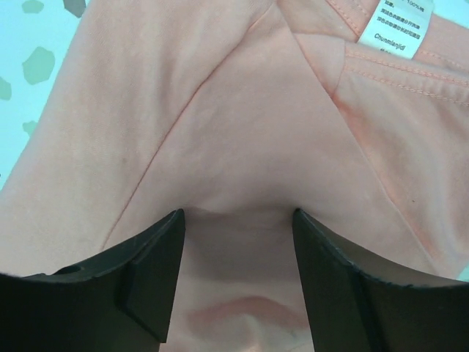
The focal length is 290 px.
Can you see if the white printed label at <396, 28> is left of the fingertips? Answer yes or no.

no

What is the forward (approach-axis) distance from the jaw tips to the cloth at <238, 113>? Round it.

4 cm

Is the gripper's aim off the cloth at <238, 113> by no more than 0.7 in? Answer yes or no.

no

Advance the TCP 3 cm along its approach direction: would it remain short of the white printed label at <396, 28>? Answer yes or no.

yes

